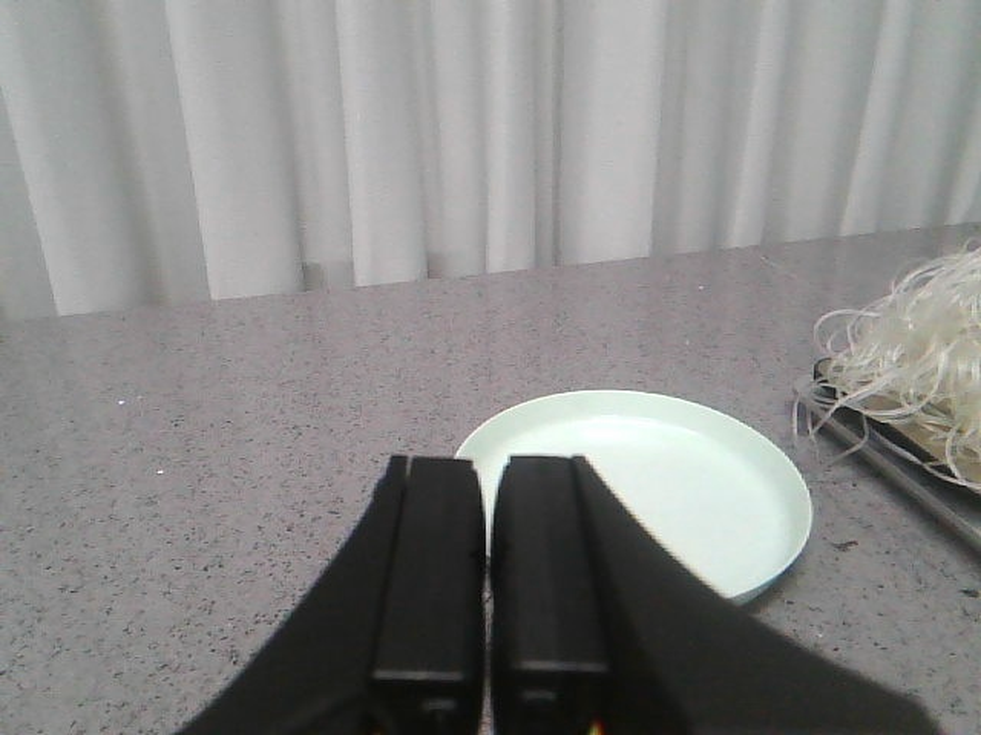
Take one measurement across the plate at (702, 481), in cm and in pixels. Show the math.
True span ≈ 18.2 cm
Edge pixels: (482, 425), (808, 533)
Span in the image = √((808 − 482)² + (533 − 425)²) = 343 px
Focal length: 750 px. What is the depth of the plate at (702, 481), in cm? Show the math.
Distance = focal length × true span / span in the image = 750 × 18.2 / 343 = 39.8 cm
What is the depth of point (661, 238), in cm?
79.6
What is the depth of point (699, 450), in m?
0.44
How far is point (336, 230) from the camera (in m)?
0.74
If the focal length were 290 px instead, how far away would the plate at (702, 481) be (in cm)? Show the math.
Distance = focal length × true span / span in the image = 290 × 18.2 / 343 = 15.4 cm
